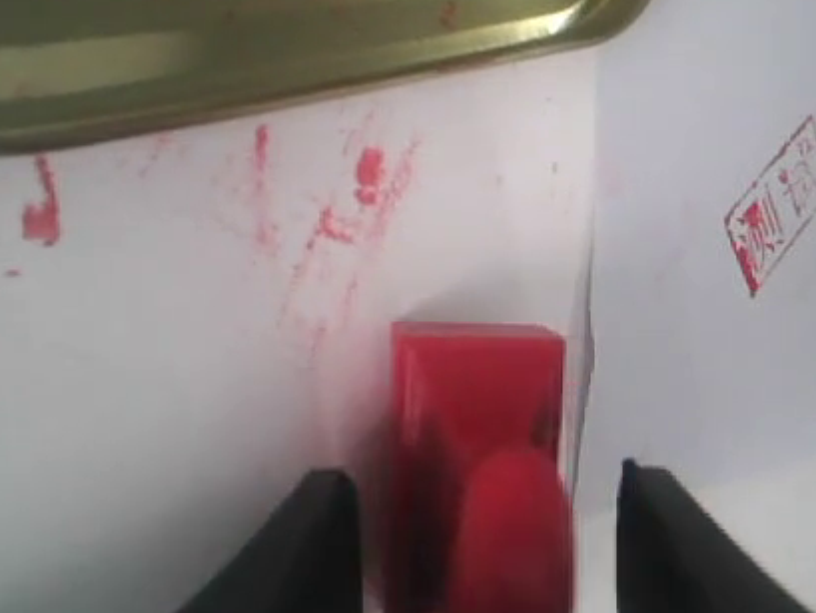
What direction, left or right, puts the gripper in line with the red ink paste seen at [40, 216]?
left
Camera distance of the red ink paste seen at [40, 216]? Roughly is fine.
approximately 10 cm
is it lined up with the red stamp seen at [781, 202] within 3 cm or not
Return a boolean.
false
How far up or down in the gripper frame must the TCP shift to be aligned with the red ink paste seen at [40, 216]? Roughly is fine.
4 cm up
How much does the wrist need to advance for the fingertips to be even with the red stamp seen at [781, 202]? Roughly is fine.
approximately 10 cm
